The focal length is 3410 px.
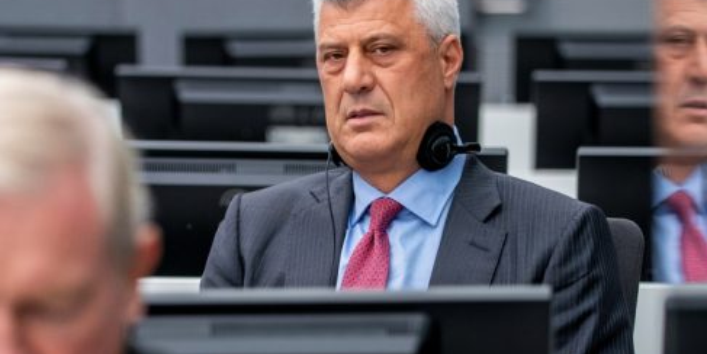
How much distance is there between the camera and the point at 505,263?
439 cm

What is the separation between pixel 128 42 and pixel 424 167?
14.3ft

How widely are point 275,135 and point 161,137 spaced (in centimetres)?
24

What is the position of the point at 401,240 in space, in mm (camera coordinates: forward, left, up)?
(4626, -65, -86)

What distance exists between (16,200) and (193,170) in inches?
122

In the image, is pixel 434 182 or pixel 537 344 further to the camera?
pixel 434 182

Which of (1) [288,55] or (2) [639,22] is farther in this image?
(2) [639,22]

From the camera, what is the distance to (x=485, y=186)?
458cm

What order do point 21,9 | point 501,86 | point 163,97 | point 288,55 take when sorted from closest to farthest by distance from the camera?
point 163,97
point 288,55
point 21,9
point 501,86

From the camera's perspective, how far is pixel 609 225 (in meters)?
4.72

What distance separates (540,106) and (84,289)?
500cm

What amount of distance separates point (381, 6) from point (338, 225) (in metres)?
0.32

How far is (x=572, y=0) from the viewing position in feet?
63.0

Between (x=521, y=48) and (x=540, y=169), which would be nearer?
(x=540, y=169)

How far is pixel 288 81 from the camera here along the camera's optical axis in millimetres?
7132

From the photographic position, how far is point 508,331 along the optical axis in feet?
9.69

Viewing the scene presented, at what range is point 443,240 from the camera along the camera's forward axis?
4485 mm

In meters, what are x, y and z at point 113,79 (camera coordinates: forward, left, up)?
(8.97, 0.63, 0.26)

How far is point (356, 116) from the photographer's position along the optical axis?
4731 millimetres

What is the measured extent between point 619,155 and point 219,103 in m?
1.49

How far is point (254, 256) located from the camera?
4.61 meters

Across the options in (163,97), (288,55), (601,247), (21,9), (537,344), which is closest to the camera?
(537,344)

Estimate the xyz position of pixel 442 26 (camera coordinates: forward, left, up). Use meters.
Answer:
(4.83, -0.13, 0.21)
